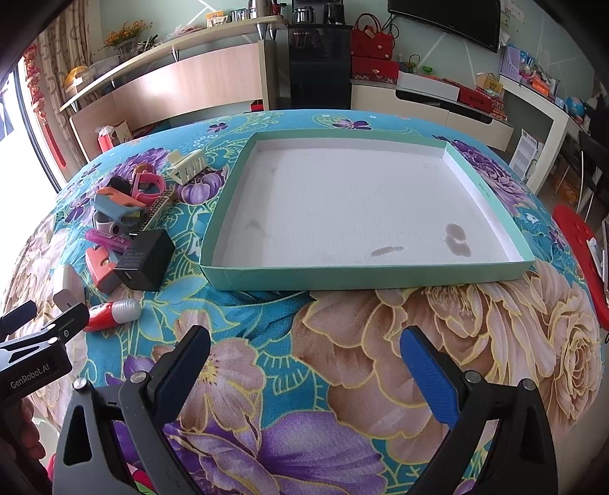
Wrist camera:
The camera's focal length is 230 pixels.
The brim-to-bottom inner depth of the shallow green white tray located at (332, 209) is 1.0 inches.
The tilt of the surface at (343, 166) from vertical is 89°.
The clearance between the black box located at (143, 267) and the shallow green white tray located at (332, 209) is 1.7 inches.
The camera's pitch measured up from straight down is 41°.
